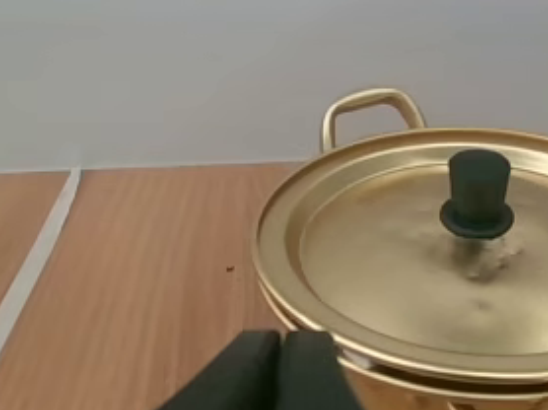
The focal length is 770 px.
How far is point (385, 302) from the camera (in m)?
0.258
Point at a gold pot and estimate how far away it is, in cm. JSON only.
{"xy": [507, 288], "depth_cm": 25.9}
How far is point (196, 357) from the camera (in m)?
0.342
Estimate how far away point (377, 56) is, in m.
0.472
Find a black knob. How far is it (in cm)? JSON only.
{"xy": [478, 213], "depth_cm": 28.3}
